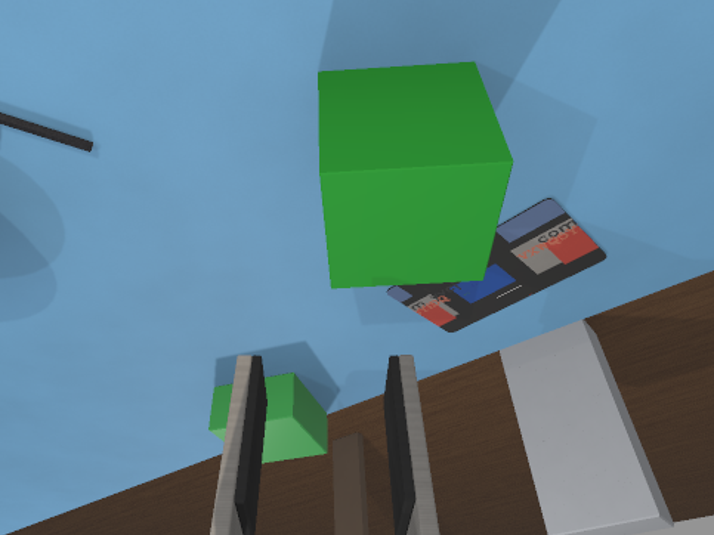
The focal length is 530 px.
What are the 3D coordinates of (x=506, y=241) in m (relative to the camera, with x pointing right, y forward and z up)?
(0.064, 0.230, 0.011)

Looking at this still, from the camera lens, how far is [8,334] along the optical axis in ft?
0.874

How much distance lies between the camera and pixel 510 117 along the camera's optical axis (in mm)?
181

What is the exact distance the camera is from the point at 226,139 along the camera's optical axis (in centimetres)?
18.1

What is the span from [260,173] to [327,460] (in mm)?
2568

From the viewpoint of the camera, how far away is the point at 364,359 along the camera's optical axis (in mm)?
304

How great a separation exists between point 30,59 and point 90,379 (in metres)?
0.206

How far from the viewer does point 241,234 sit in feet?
0.716

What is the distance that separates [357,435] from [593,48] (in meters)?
2.292

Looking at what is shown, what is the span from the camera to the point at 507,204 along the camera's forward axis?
0.214 meters

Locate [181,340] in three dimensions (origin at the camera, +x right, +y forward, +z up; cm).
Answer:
(-9.3, 27.9, -3.8)

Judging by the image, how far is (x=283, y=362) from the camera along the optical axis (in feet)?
0.992

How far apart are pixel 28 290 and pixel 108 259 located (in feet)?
0.156

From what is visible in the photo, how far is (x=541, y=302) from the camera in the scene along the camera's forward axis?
268 mm
